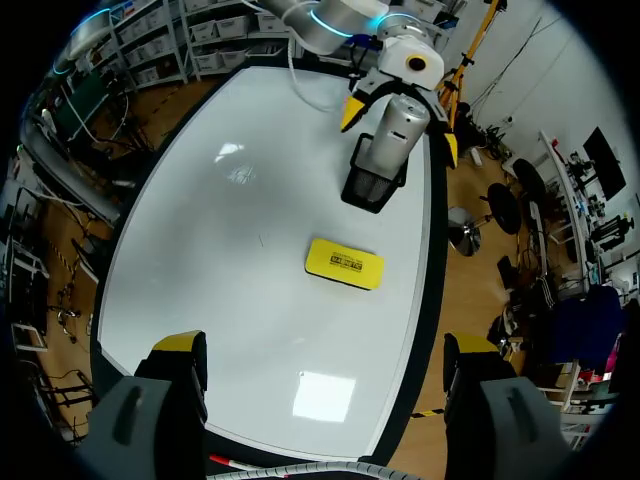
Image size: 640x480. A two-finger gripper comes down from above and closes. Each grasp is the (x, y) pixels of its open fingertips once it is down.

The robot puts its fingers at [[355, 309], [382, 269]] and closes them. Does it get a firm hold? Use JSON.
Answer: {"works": false, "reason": "finger_hits_object"}

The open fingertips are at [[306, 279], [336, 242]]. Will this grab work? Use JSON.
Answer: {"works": true}

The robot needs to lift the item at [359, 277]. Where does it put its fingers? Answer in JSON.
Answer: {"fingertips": [[337, 290], [349, 245]]}

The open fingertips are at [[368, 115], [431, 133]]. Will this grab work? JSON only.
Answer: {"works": true}

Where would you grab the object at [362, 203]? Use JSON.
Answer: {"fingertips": [[373, 113], [428, 137]]}

